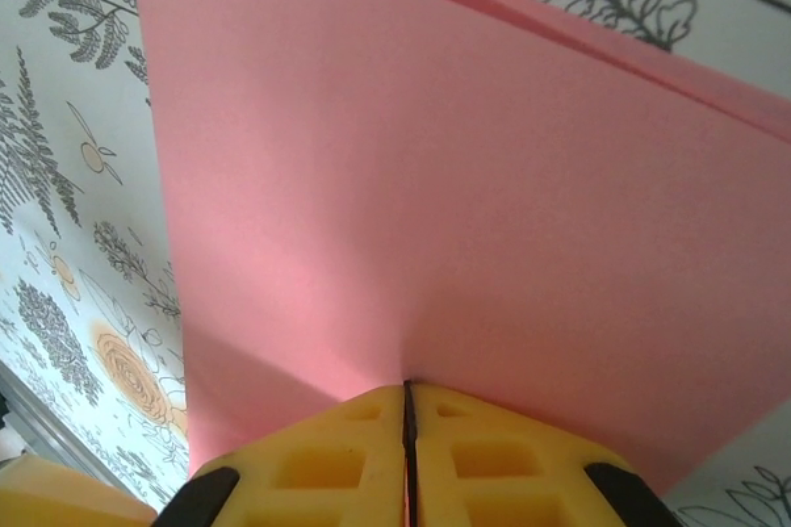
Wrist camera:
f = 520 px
The lateral and vertical move bringing the gripper in line with the pink sheet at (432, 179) is 0.3 centimeters right and 4.6 centimeters up.
